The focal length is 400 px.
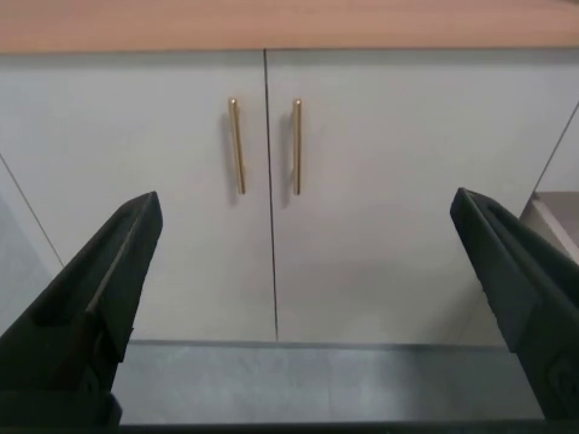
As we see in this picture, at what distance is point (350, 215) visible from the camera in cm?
63.7

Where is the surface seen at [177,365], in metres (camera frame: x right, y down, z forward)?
(-0.271, 0.361, 0.946)

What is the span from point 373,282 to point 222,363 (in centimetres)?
44.7

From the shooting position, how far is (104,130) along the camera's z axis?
54.4 centimetres

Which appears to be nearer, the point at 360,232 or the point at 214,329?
the point at 360,232

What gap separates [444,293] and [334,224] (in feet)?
0.953

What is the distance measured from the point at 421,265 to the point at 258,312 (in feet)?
1.100

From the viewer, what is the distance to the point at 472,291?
0.763 metres

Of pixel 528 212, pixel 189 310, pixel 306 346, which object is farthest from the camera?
pixel 306 346

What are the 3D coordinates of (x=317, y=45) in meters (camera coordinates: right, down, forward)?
(0.032, -0.197, 0.453)

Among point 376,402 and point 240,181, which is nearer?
point 240,181

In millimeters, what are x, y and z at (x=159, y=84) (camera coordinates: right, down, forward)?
(-165, -168, 498)

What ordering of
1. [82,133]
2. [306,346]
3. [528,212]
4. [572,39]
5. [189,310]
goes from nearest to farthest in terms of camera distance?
[572,39] < [82,133] < [528,212] < [189,310] < [306,346]

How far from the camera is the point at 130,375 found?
0.922 metres

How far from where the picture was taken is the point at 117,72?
0.490 m

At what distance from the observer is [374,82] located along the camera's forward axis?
491 mm

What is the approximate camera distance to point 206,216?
0.640 metres

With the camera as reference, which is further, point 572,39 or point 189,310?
point 189,310

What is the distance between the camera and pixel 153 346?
980 millimetres

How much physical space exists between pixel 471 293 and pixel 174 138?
0.616 m

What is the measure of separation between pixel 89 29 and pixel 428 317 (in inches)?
30.28

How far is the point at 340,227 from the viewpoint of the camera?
653 mm

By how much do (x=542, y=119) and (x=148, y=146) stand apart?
0.535 meters
